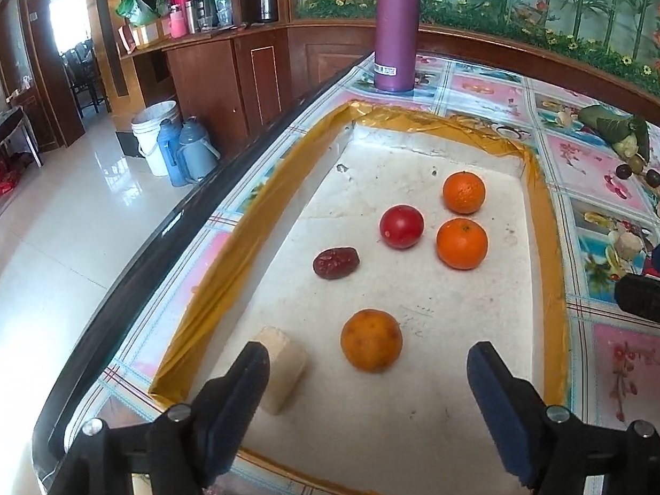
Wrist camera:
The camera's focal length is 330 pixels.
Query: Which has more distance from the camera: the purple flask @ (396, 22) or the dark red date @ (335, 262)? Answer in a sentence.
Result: Of the dark red date @ (335, 262) and the purple flask @ (396, 22), the one farther from the camera is the purple flask.
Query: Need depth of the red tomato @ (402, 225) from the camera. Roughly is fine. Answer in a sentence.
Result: Relative to the camera, the red tomato @ (402, 225) sits at a depth of 9 inches.
